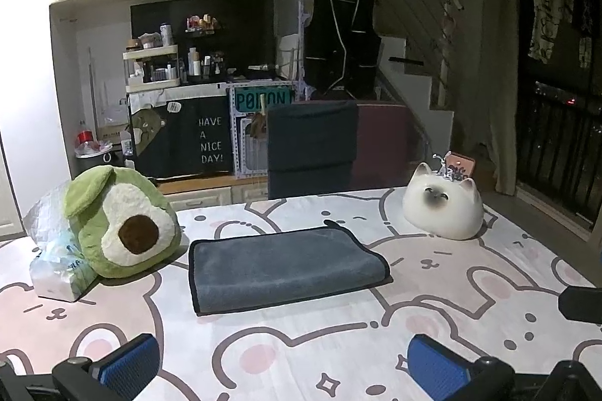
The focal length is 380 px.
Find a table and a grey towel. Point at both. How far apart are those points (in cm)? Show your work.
Table: at (310, 366), depth ≈ 43.8 cm
Grey towel: at (285, 268), depth ≈ 59.4 cm
Gap across the image ≈ 11.5 cm
Depth gap = 59.4 - 43.8 = 15.6 cm
Straight-line distance = sqrt(gap across the image^2 + depth gap^2) = sqrt(11.5^2 + 15.6^2) = 19.4 cm
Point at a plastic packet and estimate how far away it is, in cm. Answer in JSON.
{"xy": [55, 270], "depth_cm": 50.6}
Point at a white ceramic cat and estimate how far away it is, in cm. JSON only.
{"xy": [443, 205], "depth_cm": 67.5}
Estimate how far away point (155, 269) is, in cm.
61.5
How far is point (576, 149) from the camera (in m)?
2.114
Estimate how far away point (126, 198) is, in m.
0.574
